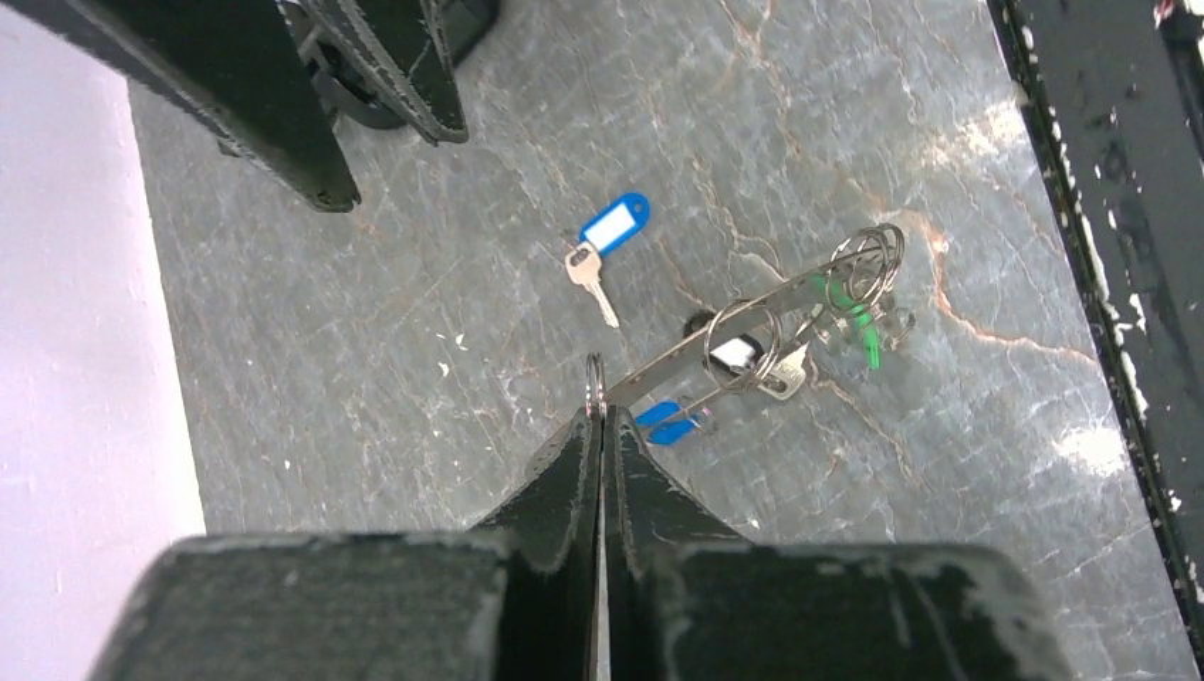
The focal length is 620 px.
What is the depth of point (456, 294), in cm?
41.3
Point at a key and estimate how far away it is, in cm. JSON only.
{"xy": [582, 261], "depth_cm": 36.2}
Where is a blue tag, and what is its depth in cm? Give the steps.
Position in the image: (621, 220)
Edges: (590, 243), (647, 200)
Size in the image = √((647 - 590)² + (243 - 200)²) = 71 px
Actual size ≈ 4.1 cm
Depth = focal length · actual size / size in the image = 620 · 4.1 / 71 = 35.8 cm
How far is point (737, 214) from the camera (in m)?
0.316
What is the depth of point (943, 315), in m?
0.272
